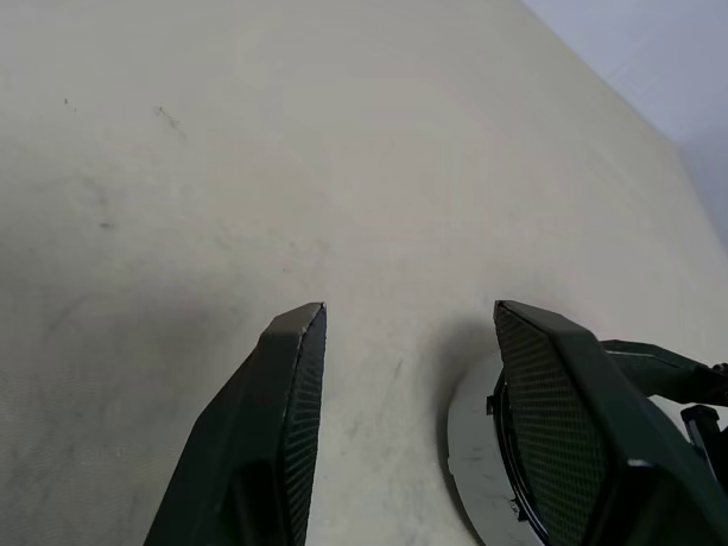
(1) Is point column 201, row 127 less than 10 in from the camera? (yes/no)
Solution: yes
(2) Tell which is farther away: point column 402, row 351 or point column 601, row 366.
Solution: point column 402, row 351
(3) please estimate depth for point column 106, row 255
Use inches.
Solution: 5.1
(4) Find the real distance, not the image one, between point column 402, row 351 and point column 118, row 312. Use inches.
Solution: 3.9
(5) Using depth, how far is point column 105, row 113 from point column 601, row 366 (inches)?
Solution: 6.2
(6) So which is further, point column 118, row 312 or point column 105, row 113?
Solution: point column 105, row 113
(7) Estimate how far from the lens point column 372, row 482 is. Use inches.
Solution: 5.8
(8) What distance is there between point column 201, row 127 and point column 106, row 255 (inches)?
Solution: 2.6
